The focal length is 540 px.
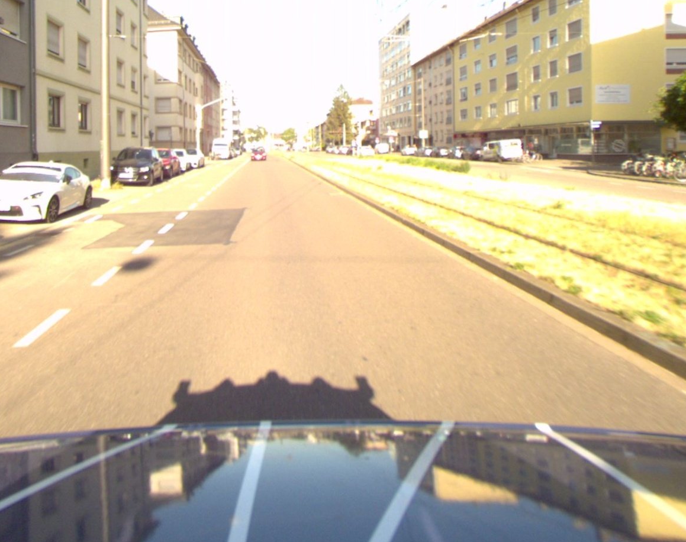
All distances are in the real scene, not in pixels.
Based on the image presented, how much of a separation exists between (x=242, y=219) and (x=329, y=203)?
3008 mm

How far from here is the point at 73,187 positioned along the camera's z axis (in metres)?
12.5

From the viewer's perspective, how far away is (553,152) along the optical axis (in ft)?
169

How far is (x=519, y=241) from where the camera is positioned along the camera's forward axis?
8.40 metres

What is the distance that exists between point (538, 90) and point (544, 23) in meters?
6.20

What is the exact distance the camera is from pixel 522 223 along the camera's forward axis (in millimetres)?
9689

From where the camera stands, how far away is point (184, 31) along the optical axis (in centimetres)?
5148

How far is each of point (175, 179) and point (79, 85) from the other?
21.6 feet

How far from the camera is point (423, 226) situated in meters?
9.76

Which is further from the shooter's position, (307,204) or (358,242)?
(307,204)

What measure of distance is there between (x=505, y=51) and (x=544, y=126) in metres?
11.4

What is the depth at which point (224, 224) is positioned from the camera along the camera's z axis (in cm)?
1163

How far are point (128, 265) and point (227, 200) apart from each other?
8985 millimetres

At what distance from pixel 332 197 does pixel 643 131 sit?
4133 cm

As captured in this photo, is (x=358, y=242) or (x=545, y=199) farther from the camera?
(x=545, y=199)

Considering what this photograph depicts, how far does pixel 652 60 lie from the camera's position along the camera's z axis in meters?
43.8

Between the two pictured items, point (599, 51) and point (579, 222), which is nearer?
point (579, 222)

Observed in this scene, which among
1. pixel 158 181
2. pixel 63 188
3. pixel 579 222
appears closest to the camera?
pixel 579 222

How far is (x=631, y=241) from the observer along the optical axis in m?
8.35

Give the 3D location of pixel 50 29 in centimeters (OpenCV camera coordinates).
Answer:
(-1241, -997, 1981)

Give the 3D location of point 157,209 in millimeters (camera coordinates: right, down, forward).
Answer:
(-5283, -1696, 14683)

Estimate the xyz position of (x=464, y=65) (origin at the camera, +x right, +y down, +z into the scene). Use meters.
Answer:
(15.65, -26.68, 69.14)

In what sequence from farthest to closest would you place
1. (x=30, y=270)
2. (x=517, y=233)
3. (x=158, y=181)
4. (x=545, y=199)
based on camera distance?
(x=158, y=181) → (x=545, y=199) → (x=517, y=233) → (x=30, y=270)
